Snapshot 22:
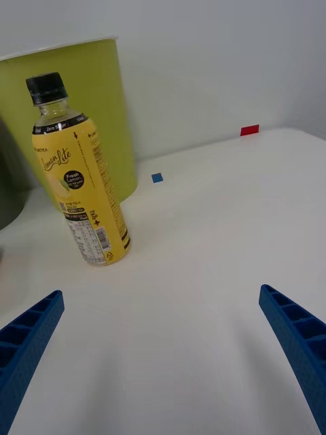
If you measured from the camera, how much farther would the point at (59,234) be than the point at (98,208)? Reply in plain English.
That's about 12.0cm.
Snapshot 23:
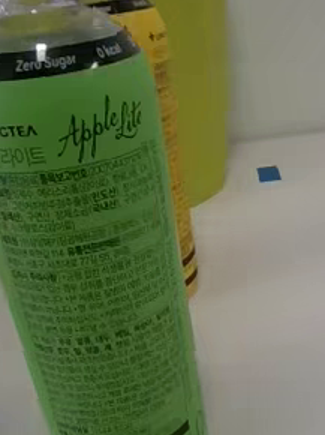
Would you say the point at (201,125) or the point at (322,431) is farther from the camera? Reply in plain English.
The point at (201,125) is further away.
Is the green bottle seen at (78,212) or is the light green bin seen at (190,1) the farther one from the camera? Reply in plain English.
The light green bin, it's more distant.
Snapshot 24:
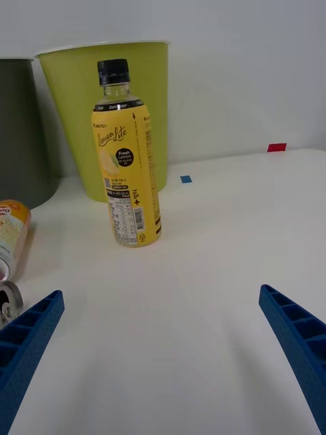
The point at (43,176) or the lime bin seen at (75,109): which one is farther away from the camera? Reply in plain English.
My answer is the point at (43,176).
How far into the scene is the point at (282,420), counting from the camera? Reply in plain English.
That's 16.4cm.
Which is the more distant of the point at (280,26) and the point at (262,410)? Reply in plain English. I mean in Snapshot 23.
I think the point at (280,26).
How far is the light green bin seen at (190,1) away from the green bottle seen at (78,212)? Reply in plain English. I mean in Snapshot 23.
Around 29.4cm, point to point.
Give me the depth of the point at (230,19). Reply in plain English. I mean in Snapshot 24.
Approximately 47.8cm.
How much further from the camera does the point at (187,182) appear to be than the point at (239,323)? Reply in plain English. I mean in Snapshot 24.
Roughly 28.1cm farther from the camera.
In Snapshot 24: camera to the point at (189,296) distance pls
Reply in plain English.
Roughly 25.8cm.
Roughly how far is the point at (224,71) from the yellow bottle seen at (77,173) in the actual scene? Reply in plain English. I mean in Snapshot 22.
That's roughly 41.7cm.
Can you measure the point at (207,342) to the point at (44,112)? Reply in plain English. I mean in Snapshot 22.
That's roughly 24.7cm.
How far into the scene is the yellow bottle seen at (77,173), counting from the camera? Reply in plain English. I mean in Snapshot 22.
Approximately 25.4cm.
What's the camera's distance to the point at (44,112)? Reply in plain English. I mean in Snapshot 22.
The camera is 24.0cm from the point at (44,112).
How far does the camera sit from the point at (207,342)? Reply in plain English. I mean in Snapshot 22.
22.2cm or so.
